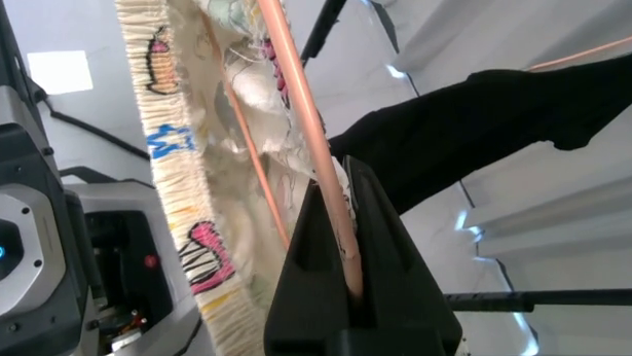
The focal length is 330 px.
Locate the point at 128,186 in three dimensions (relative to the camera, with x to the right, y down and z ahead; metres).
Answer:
(-0.487, 0.022, 0.855)

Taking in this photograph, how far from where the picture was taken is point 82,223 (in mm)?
465

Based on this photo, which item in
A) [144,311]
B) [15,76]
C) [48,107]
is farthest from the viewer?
[48,107]

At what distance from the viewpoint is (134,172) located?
1.088m

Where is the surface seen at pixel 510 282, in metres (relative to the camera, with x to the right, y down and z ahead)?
(0.851, 0.457, 1.457)

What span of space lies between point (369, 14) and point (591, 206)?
1.319 meters

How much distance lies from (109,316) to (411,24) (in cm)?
168.5

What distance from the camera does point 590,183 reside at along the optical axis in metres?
1.037

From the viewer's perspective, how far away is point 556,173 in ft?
4.008

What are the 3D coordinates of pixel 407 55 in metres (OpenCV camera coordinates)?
(0.438, -0.591, 1.597)

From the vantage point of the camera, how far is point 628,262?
104.0cm

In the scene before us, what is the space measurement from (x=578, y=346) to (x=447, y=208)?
2.252ft

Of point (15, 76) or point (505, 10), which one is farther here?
point (505, 10)

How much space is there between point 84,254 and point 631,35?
1.391 meters

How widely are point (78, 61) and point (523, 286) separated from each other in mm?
1937

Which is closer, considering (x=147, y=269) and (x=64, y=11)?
(x=147, y=269)

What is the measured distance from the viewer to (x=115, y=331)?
0.796m

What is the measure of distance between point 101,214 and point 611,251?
151.5 centimetres

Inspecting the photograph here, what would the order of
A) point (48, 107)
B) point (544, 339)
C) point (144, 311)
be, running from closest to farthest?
point (144, 311), point (48, 107), point (544, 339)

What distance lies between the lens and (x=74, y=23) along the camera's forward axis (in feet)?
3.897

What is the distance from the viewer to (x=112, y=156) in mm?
1083

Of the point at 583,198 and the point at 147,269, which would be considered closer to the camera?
the point at 147,269

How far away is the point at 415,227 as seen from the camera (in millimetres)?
1426
